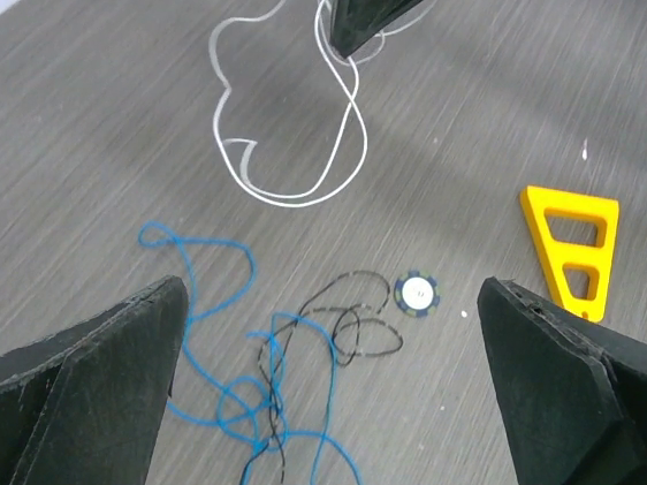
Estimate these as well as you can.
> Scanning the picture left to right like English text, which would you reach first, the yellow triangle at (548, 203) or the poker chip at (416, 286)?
the poker chip
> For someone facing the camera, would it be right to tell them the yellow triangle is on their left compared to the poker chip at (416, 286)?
yes
